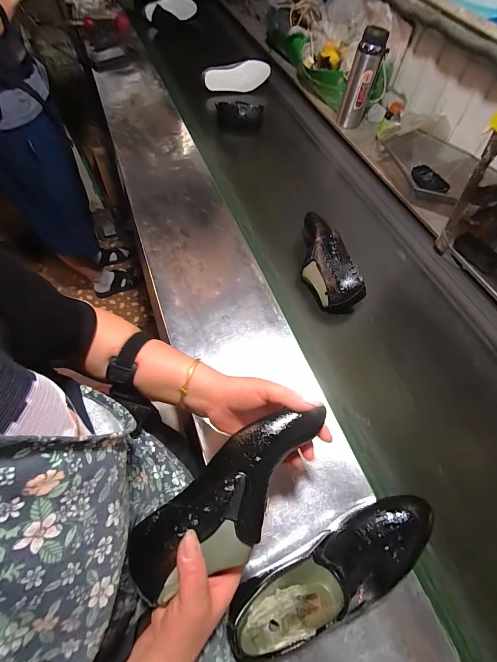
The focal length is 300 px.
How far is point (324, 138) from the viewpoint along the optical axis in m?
0.98

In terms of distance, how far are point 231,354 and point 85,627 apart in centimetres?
39.2

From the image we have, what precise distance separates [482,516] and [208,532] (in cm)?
45.6

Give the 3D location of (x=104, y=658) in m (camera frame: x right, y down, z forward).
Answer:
(-0.134, 0.304, 0.269)

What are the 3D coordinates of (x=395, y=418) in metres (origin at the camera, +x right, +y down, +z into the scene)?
(0.280, 0.168, 0.561)

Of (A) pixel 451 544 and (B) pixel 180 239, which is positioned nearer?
(A) pixel 451 544

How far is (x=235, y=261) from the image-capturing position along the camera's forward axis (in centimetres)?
64.2

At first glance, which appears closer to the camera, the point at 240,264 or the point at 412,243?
the point at 240,264

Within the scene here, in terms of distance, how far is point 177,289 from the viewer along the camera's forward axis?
60.4cm

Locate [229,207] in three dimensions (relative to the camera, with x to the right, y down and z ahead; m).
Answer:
(-0.047, -0.307, 0.741)

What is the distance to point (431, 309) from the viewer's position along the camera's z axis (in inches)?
25.87

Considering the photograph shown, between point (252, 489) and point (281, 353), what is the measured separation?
28.4cm

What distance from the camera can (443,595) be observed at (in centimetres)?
39.5

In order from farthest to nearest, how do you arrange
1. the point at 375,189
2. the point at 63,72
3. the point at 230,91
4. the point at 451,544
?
the point at 63,72, the point at 230,91, the point at 375,189, the point at 451,544

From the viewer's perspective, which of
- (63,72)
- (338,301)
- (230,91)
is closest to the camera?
(338,301)

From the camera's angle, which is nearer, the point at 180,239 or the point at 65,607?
the point at 65,607

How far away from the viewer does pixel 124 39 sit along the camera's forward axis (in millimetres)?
1204

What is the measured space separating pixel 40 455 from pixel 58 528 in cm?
5.1

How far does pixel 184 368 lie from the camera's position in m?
0.36

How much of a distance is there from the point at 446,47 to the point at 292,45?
23.74 inches

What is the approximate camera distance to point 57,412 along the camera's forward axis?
0.20 meters

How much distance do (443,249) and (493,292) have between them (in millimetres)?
148

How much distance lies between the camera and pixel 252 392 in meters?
0.33
